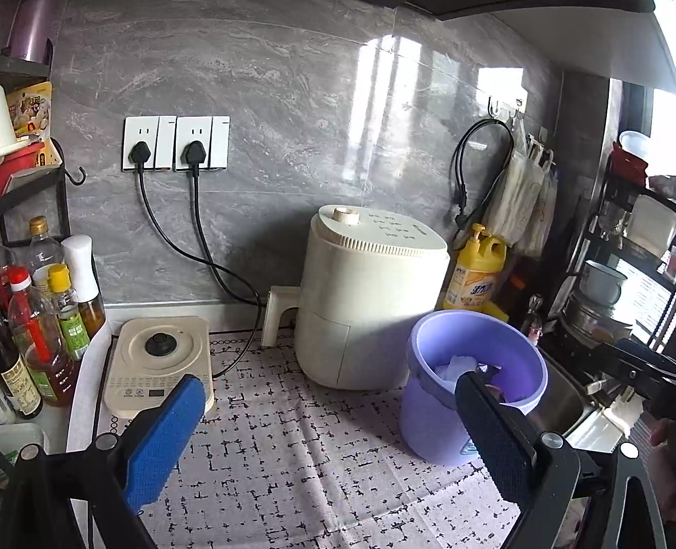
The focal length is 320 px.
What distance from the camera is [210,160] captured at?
1.462 ft

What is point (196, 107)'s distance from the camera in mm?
407

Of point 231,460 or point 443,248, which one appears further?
point 443,248

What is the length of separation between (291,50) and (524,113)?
601 millimetres

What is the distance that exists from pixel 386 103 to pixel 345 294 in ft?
1.214

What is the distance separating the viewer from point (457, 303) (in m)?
0.731

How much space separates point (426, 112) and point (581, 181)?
1.649ft

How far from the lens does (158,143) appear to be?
0.400 metres

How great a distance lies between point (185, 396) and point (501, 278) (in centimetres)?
87.3

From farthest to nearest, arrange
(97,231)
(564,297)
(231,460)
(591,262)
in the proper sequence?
(564,297) → (591,262) → (97,231) → (231,460)

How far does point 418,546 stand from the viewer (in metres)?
0.259

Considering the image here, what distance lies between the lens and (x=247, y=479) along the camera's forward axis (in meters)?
0.317

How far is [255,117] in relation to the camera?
0.453 metres

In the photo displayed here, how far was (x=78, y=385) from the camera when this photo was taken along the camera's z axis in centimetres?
32.1

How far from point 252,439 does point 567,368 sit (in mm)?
728

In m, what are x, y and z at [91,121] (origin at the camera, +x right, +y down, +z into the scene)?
(-0.383, -0.249, 0.338)

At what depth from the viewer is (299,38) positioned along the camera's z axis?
0.410m

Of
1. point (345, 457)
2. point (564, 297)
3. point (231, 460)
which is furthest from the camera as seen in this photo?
point (564, 297)

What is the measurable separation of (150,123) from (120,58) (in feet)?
0.438

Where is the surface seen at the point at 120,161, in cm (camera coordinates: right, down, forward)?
(-34.3, -18.5, 39.2)

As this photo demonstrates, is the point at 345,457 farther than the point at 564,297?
No

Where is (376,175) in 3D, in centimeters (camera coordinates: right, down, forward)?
(7.5, -19.0, 58.4)

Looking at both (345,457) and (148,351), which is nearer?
(345,457)
